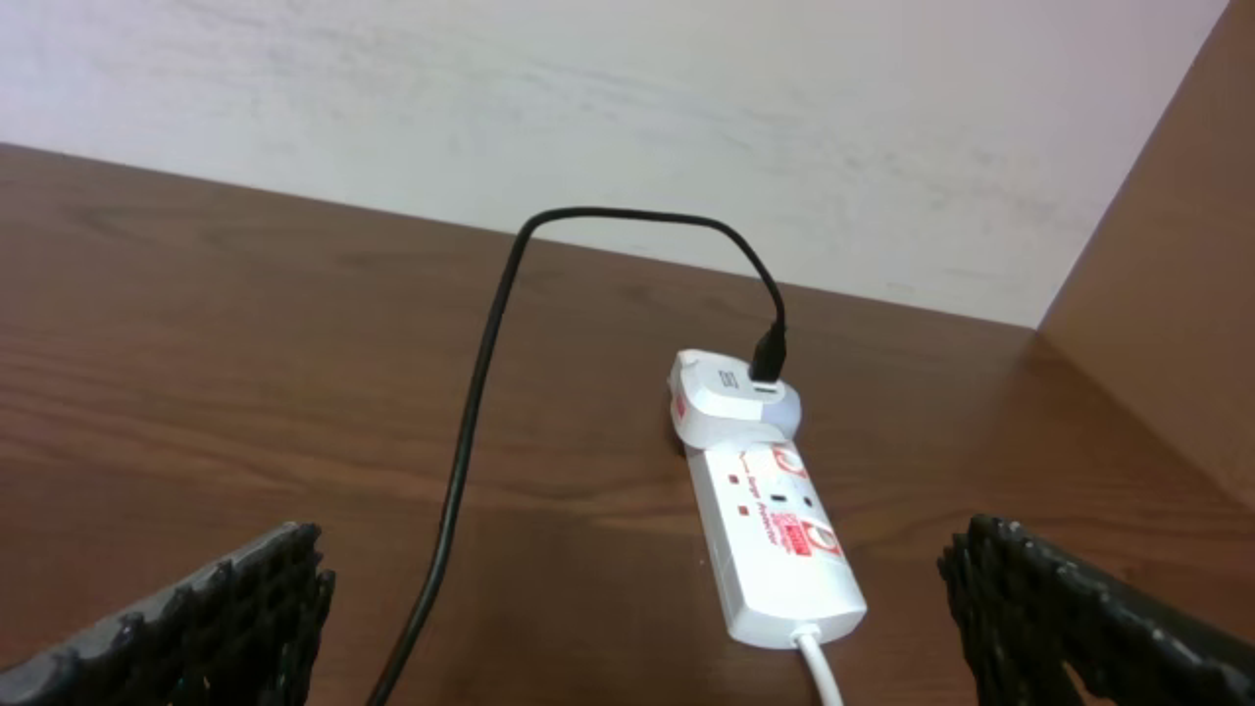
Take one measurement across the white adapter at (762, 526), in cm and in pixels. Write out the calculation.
Physical size ≈ 6.2 cm
Opposite edges: (709, 542), (822, 509)
Apparent size = √((822 - 709)² + (542 - 509)²) = 118 px
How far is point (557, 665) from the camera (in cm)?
25.4
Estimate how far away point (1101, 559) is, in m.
0.379
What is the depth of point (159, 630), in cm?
6.5
